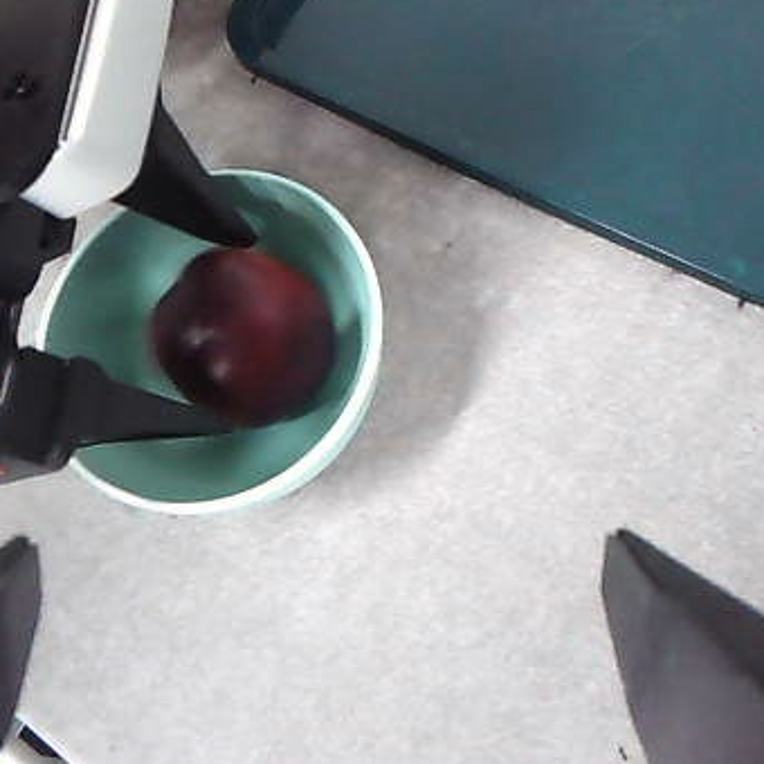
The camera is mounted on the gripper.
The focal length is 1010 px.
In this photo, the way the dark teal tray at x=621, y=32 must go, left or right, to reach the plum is left.
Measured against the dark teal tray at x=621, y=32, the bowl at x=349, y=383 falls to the left in the image.
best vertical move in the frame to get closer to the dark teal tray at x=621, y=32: up
